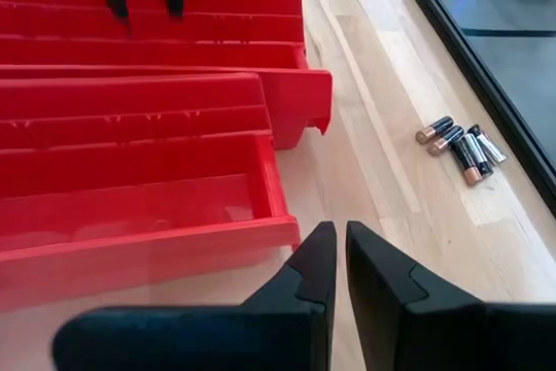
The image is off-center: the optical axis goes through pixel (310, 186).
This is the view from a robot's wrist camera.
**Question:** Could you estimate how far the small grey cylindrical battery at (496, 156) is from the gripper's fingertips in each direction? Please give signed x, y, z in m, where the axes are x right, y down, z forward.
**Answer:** (0.188, -0.046, 0.243)

